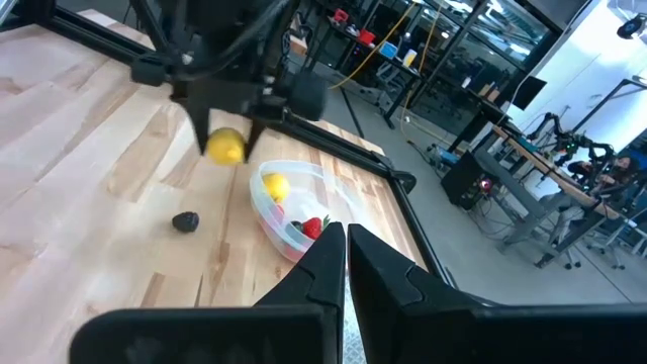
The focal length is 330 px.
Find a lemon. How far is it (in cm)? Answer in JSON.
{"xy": [225, 143], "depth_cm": 34.6}
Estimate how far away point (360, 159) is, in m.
0.755
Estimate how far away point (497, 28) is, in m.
4.415
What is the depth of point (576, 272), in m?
3.829
